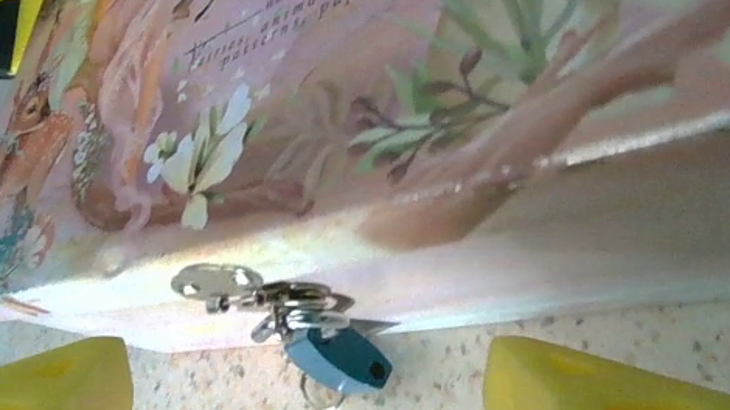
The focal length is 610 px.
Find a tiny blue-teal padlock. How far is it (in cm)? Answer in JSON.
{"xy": [339, 357], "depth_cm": 15.9}
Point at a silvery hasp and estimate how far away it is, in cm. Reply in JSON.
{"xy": [216, 284], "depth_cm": 13.0}
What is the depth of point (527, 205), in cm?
8.8
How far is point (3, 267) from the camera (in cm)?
17.1
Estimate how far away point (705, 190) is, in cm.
8.1
